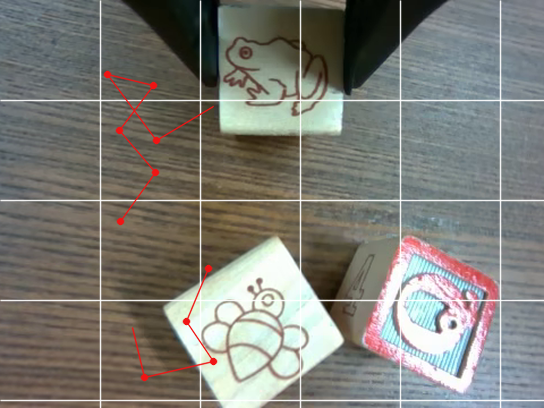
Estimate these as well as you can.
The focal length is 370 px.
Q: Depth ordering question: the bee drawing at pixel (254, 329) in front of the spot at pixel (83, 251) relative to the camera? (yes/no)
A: yes
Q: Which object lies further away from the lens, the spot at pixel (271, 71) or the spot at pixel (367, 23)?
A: the spot at pixel (271, 71)
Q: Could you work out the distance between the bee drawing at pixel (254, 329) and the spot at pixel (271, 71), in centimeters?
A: 6.2 cm
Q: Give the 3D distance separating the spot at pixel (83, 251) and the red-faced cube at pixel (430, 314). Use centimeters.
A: 9.7 cm
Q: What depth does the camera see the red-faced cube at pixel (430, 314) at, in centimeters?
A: 8.9 cm
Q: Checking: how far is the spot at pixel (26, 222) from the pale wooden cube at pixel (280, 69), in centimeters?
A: 8.4 cm
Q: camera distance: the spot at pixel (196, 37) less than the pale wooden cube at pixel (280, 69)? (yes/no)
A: yes
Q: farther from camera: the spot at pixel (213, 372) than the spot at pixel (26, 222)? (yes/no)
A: no
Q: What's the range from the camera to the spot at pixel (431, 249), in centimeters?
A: 9.1 cm
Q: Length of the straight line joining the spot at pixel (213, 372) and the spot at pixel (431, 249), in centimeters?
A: 5.9 cm
